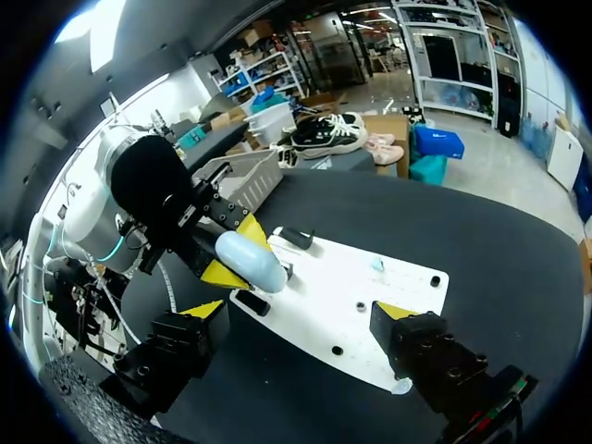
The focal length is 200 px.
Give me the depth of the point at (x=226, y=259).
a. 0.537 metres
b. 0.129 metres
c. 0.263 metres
b. 0.129 metres

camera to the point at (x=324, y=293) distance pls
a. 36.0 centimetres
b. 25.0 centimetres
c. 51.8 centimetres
b. 25.0 centimetres

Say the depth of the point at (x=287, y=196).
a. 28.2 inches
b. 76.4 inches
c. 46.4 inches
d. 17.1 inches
d. 17.1 inches

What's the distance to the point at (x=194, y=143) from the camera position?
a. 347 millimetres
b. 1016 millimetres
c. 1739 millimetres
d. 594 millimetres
c. 1739 millimetres

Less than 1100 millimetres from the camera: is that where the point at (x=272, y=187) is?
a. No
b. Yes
b. Yes

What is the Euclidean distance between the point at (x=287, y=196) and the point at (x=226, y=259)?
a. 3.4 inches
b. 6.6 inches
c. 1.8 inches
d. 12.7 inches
d. 12.7 inches

